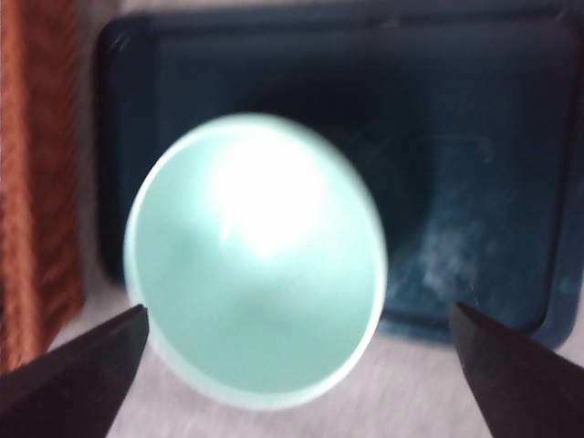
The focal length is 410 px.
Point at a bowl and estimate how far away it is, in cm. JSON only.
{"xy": [256, 265], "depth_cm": 23.6}
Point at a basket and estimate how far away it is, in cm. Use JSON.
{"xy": [36, 182], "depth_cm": 21.9}
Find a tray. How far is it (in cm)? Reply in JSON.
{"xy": [474, 182], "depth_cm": 19.2}
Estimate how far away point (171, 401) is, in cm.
27.4
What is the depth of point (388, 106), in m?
0.20
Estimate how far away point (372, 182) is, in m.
0.21
